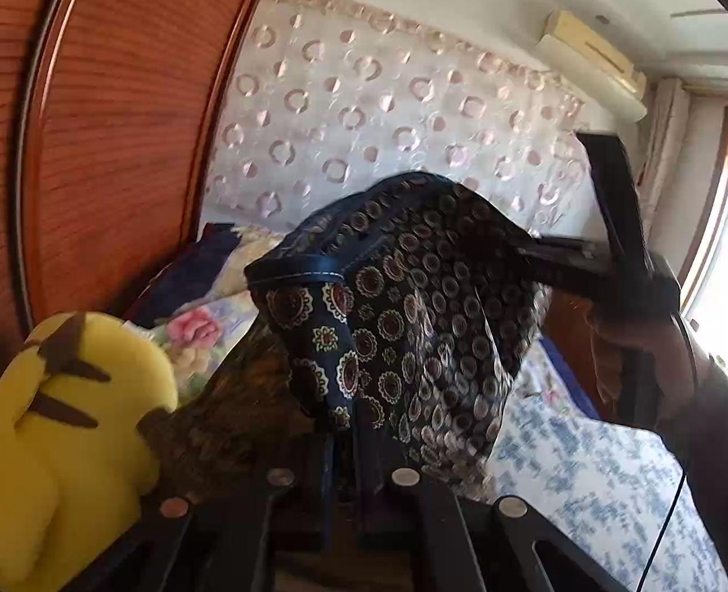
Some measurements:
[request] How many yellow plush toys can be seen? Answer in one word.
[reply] One
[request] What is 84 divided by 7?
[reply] It is 12.
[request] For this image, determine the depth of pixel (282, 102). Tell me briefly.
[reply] Its depth is about 1.67 meters.
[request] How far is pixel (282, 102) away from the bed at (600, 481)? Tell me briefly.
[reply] Around 2.02 meters, point to point.
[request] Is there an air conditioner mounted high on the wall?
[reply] Yes, there is.
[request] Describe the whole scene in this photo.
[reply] A dark patterned piece of fabric is being held up over a bed in a bedroom, with black gripper parts in the foreground and a hand holding a black device on the right. A yellow plush toy sits at the left, near reddish-brown wood paneling. Behind the fabric are floral bedding and a pale wall covering with a pattern of circles, and daylight comes in from the right.
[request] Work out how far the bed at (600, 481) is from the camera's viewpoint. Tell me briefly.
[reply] Approximately 0.29 meters.
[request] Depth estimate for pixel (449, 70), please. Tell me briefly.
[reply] Depth: 1.61 meters.
